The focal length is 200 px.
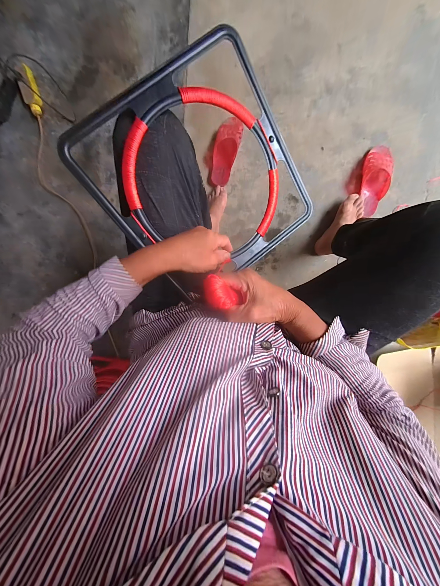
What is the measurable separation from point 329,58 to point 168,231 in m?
0.896

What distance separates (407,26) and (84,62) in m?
1.158

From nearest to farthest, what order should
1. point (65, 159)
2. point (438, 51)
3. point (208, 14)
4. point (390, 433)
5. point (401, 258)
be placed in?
1. point (390, 433)
2. point (65, 159)
3. point (401, 258)
4. point (438, 51)
5. point (208, 14)

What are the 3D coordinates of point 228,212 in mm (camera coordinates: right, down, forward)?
(31, -302, 749)

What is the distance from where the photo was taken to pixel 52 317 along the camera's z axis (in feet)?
0.812

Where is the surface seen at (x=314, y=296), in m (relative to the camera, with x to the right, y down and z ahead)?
(0.190, 0.008, 0.404)

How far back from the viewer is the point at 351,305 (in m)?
0.356

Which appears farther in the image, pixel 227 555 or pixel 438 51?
pixel 438 51

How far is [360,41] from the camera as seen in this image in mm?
668

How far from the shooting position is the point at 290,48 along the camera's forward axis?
0.684 meters

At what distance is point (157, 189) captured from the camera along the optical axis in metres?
0.320

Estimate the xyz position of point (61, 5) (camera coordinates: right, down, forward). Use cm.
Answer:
(-62.9, -114.6, 79.5)

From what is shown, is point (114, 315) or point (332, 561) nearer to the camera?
point (332, 561)

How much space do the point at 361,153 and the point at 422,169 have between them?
21.4 cm

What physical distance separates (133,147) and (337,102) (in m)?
0.796

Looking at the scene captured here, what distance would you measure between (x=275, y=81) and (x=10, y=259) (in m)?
1.338

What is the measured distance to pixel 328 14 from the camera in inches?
26.20

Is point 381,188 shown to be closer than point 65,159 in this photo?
No

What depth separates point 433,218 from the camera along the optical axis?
292mm

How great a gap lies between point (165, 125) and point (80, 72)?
956mm

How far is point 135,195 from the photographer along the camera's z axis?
322mm

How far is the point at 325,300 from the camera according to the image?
0.389m

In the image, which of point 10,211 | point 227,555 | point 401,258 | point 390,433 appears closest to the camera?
point 227,555
